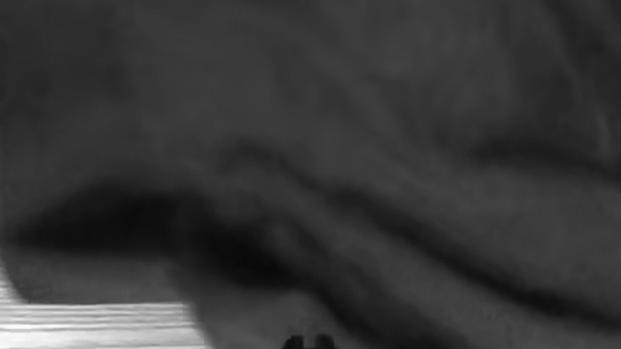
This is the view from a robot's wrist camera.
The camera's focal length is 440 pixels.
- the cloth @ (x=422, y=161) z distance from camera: 195 mm
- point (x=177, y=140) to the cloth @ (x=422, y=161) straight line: 104 mm
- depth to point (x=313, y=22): 185 mm
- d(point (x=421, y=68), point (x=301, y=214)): 82 mm
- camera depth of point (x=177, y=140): 177 mm
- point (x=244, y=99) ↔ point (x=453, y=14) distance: 99 mm
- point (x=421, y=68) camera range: 194 mm
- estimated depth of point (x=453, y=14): 195 mm
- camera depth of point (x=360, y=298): 191 mm
